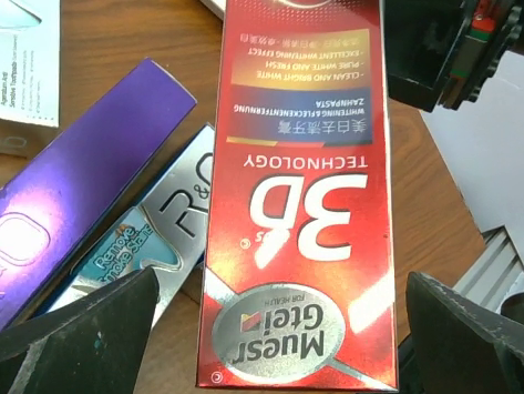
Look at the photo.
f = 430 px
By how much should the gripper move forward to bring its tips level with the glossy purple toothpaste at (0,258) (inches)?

1.1

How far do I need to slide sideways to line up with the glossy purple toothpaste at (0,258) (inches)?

left: 4.8

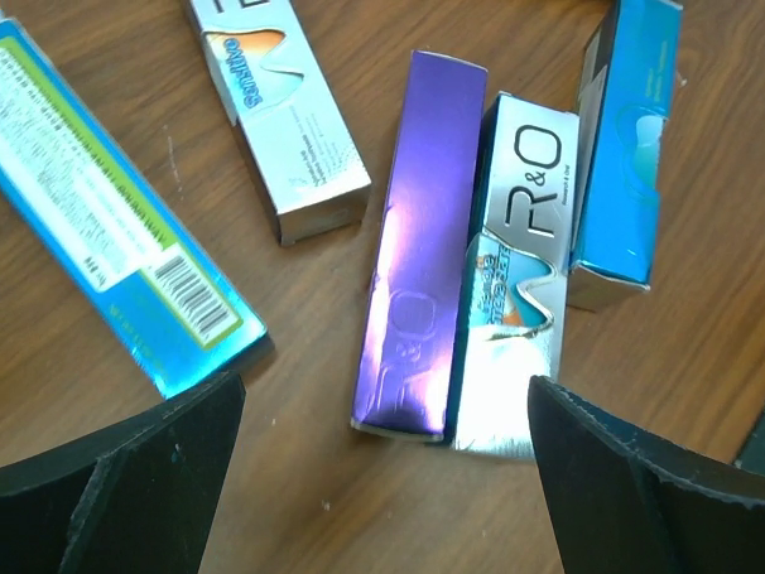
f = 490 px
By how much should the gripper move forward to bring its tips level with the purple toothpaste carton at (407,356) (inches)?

1.7

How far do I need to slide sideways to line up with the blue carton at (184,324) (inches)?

left: 3.3

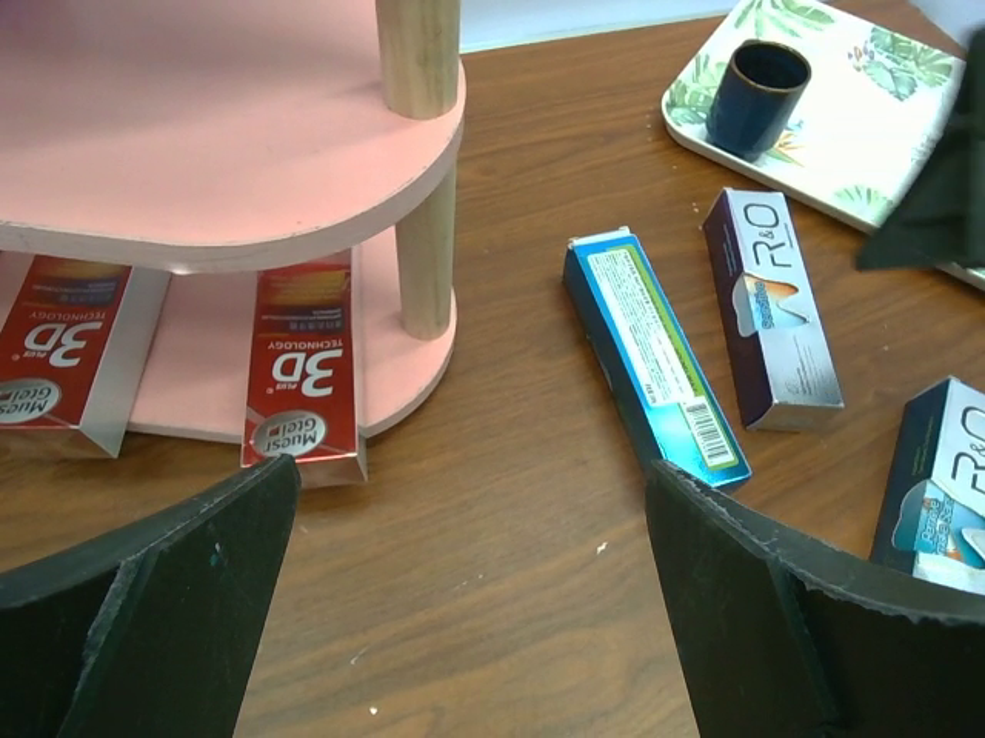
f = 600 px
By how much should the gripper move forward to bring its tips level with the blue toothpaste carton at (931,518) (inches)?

3.3

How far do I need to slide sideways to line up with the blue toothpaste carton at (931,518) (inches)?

right: 10.1

